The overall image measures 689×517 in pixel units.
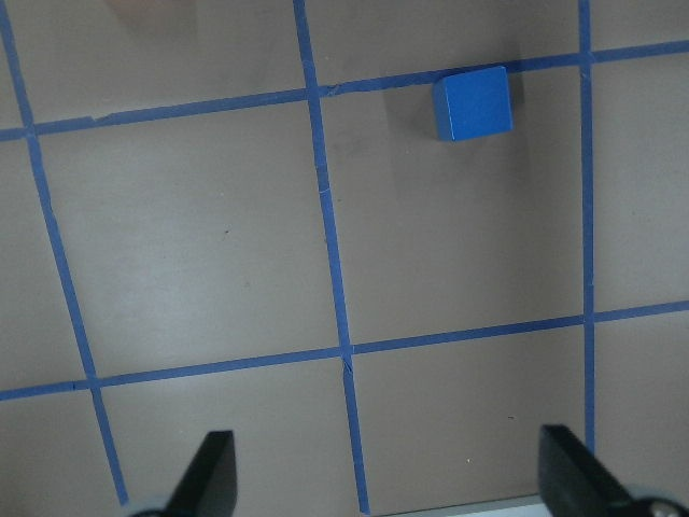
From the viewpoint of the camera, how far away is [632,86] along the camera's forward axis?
0.437m

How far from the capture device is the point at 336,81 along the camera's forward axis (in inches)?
16.85

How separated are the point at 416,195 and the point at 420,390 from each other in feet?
0.638

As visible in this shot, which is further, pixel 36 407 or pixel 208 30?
pixel 36 407

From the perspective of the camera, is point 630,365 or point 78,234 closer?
point 78,234

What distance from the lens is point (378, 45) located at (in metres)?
0.423

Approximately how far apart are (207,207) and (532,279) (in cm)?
31.1

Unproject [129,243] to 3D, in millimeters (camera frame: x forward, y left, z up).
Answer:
(453, 201, 10)

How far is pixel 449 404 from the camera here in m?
0.501

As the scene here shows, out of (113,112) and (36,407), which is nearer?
(113,112)

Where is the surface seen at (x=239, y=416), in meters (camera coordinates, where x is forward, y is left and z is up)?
(0.496, 0.111, -0.161)

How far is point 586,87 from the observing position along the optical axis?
1.432ft

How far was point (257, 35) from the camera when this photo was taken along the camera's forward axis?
418 millimetres

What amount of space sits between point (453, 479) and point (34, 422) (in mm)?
427

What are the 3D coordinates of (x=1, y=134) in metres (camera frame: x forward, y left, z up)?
(0.427, 0.302, 0.105)

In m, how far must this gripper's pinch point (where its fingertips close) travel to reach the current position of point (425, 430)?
0.373

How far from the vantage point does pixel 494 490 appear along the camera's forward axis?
0.526 meters

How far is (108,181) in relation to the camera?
44.0cm

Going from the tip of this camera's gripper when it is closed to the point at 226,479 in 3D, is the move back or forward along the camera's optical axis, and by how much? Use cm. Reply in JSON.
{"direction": "back", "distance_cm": 2.4}

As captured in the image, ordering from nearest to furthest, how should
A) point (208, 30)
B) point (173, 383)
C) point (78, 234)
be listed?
point (208, 30) → point (78, 234) → point (173, 383)

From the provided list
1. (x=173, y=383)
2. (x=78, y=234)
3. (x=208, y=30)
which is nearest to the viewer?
(x=208, y=30)

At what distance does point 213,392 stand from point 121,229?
0.178 meters

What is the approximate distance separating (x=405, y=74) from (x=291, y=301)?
0.748 feet

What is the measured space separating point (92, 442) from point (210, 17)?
1.373 feet

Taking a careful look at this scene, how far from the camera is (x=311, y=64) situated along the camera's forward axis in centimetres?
42.4

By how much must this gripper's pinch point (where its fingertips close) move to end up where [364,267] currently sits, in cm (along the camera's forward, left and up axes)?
(30.6, -0.2, 4.8)

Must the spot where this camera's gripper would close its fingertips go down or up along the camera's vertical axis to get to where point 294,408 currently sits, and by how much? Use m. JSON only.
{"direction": "down", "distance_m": 0.093}
